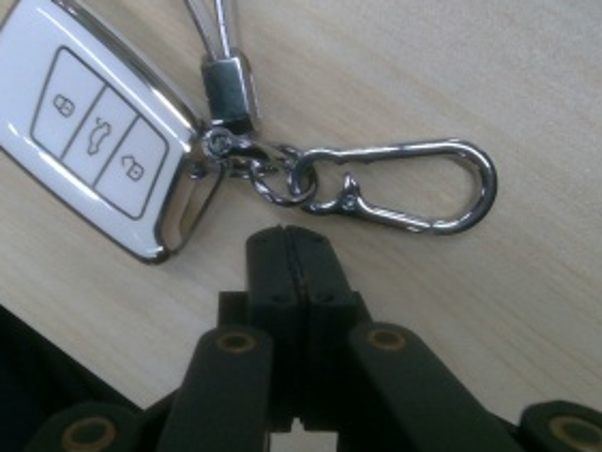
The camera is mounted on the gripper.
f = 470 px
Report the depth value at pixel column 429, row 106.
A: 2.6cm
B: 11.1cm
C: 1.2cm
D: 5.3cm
B
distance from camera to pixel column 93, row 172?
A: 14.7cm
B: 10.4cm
B
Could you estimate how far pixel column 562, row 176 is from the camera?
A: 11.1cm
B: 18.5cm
A
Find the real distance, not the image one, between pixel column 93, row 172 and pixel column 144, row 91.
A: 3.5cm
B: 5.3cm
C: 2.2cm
C
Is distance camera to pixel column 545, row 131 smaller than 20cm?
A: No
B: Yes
B
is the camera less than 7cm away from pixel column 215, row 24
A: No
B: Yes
A
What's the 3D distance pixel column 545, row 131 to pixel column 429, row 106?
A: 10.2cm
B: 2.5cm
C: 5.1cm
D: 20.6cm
B
